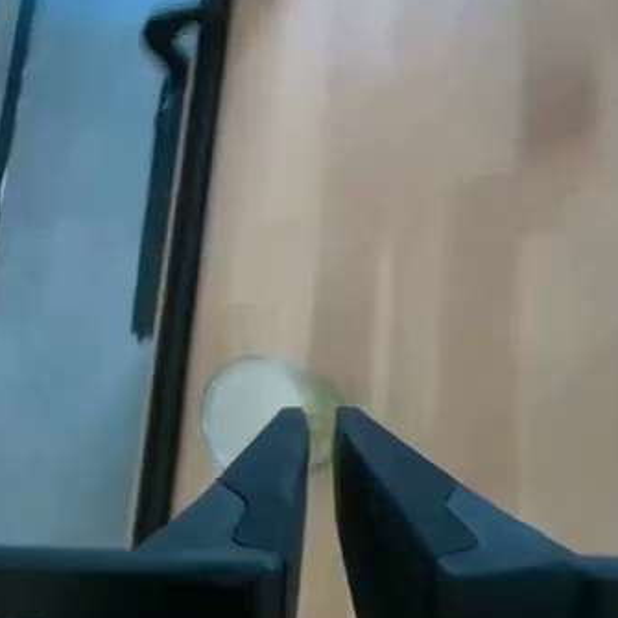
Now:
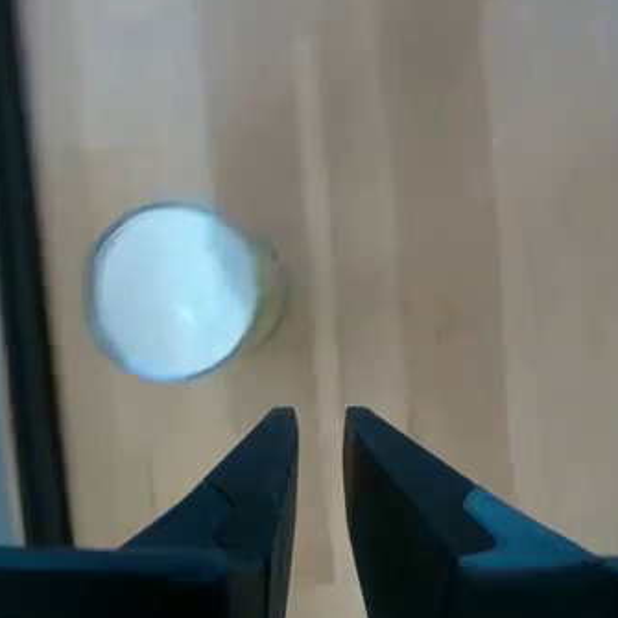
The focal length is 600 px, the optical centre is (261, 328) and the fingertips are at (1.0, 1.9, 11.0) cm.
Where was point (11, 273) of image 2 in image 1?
[162, 379]
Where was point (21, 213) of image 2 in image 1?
[178, 340]
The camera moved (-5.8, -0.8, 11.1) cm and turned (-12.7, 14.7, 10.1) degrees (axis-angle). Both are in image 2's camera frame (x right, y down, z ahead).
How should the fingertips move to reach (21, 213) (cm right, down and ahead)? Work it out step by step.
Same point in image 1: (178, 340)
Lens distortion: small, but the parallax is too slight for a reliable depth
Estimated depth ~ 32.2 cm
Right of the camera ~ -13.0 cm
Down from the camera ~ -6.3 cm
From the fingertips = (right, down, depth) - fingertips = (-13.0, -6.3, 32.2) - (1.0, 1.9, 11.0) = (-14.0, -8.2, 21.2) cm
Between the fingers? no
